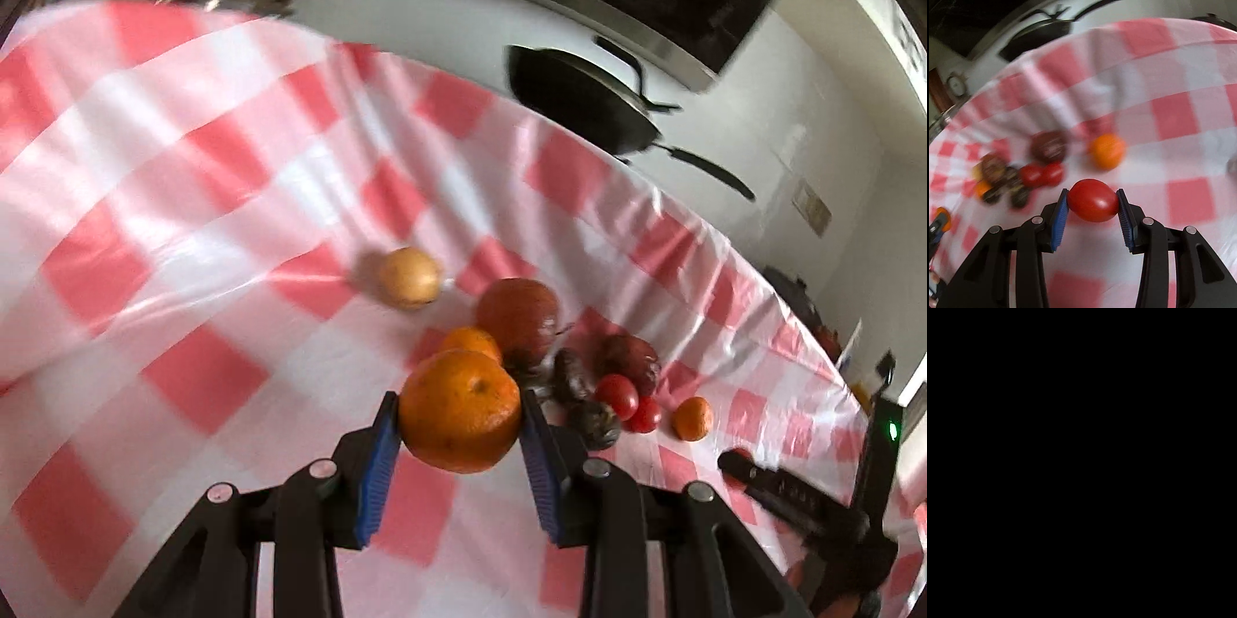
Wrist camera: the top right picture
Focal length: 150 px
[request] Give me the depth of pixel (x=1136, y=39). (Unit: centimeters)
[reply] 11.2 cm
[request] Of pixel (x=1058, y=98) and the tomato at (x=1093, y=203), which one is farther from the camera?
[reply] Pixel (x=1058, y=98)
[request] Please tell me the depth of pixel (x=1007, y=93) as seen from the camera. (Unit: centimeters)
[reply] 19.4 cm
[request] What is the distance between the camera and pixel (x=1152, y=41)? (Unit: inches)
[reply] 4.2 in
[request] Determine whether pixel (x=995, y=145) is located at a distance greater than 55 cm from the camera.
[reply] No
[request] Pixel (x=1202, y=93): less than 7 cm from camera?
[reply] No
